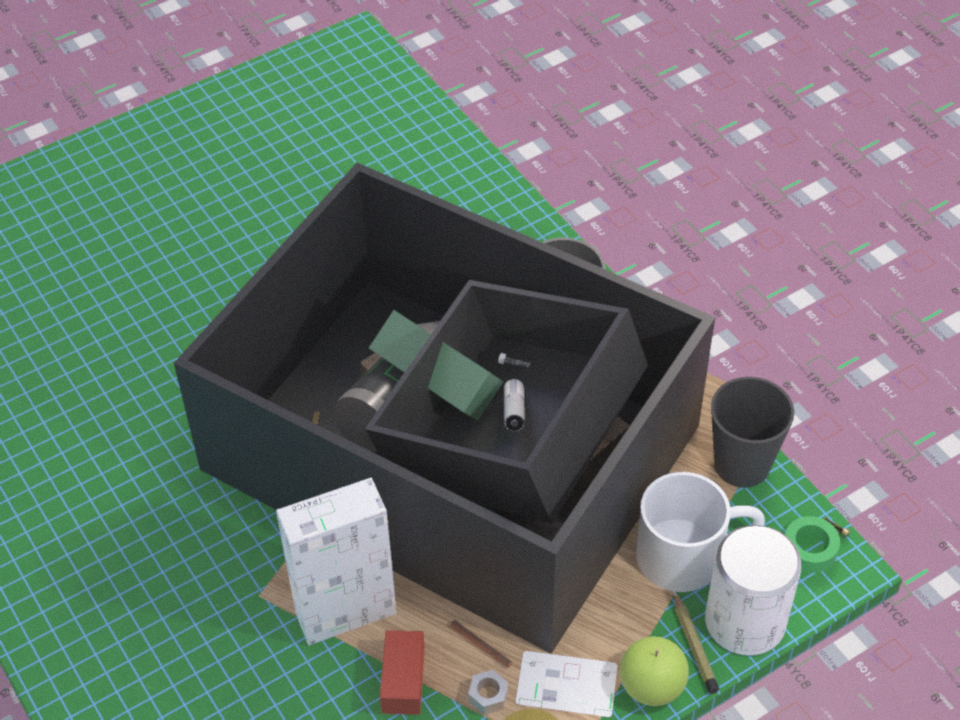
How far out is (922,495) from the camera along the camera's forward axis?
2.666 meters

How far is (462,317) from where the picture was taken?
159.4 cm

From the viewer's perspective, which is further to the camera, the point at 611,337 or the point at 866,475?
the point at 866,475

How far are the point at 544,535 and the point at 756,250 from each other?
149.6 centimetres

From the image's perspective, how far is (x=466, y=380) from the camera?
1.552 m

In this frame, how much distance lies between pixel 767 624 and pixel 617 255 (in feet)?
5.130

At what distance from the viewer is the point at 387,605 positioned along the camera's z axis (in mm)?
1544

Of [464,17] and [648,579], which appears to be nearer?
[648,579]

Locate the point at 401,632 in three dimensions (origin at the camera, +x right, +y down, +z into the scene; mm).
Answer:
(-71, 245, 1514)

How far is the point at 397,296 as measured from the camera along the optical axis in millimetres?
1801

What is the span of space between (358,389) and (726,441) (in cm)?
35.0

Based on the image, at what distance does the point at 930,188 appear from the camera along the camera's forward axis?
3.087 m

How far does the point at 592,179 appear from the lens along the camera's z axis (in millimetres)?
3111

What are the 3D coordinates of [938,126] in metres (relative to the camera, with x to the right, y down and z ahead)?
(0.868, -0.442, 3.189)

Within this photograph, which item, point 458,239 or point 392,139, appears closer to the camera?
point 458,239

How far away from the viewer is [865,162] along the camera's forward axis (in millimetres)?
3131

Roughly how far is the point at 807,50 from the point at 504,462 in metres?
2.119

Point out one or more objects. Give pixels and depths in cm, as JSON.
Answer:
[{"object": "pencil", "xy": [696, 646], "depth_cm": 152.6}, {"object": "cup", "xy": [749, 420], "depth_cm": 165.2}]
